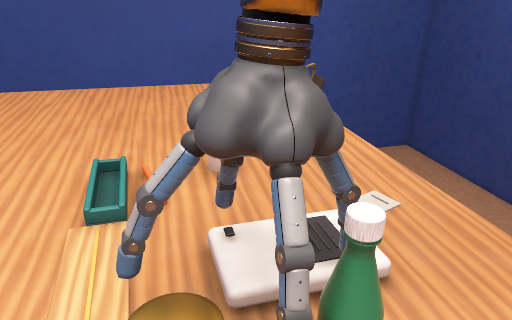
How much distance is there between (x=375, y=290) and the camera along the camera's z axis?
0.886 ft

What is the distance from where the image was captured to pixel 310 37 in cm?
28.6

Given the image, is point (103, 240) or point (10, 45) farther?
point (10, 45)

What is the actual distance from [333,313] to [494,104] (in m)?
2.308

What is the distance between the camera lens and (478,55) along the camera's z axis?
2225mm

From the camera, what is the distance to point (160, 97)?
1.192m

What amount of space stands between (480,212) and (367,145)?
1535mm

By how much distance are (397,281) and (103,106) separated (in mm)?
918

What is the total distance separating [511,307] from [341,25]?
7.267ft

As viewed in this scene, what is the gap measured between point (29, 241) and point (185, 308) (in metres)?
0.313

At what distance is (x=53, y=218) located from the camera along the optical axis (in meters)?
0.567

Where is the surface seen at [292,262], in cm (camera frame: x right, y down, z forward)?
(2.4, 6.8, 25.8)

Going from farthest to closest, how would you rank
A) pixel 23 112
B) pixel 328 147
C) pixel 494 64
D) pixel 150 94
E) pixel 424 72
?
pixel 424 72 > pixel 494 64 > pixel 150 94 > pixel 23 112 > pixel 328 147

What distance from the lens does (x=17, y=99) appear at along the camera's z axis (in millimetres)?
1137

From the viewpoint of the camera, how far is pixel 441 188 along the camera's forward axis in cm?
227.9

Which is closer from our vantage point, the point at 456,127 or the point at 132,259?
the point at 132,259

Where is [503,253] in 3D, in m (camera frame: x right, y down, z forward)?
(0.329, 0.124, 0.514)

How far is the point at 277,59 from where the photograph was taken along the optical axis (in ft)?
0.912

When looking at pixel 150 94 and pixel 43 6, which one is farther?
pixel 43 6

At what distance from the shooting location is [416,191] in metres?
0.668

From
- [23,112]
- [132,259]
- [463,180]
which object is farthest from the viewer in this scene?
[463,180]

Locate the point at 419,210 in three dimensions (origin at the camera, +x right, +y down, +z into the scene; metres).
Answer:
(0.258, 0.080, 0.610)

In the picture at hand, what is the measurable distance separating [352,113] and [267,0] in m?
2.505
